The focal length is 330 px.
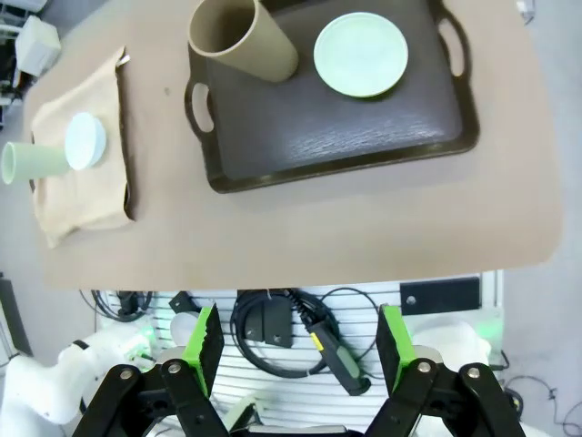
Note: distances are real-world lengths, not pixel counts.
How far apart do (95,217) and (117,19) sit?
431mm

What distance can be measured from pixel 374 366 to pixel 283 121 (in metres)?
0.502

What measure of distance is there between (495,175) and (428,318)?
0.305m

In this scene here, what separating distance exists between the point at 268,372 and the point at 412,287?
1.237 feet

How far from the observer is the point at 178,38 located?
0.502m

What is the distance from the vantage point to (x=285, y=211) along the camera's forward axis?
1.591 feet

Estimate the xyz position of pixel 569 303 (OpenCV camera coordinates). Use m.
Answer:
(1.248, 0.359, 1.075)

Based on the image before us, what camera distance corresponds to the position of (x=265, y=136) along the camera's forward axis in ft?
1.553

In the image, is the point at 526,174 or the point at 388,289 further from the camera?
the point at 388,289

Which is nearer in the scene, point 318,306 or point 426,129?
point 426,129

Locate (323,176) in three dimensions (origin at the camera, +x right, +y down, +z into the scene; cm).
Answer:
(4.2, -6.6, 45.1)

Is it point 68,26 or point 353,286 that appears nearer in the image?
point 353,286

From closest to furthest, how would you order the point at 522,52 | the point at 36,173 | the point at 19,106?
1. the point at 522,52
2. the point at 36,173
3. the point at 19,106

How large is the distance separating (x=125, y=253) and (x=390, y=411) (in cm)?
64.9

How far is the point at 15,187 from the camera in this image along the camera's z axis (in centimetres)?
216.6

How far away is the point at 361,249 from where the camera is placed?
1.495 feet

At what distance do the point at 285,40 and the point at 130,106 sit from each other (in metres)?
0.353

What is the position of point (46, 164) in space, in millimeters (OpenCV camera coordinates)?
(-534, -129, 569)

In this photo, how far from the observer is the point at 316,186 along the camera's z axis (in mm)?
463

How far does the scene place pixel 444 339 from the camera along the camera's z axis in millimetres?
511

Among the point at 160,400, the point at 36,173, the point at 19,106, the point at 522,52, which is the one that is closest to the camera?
the point at 160,400

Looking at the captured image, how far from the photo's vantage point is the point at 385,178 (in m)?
0.430

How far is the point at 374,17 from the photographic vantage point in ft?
1.136
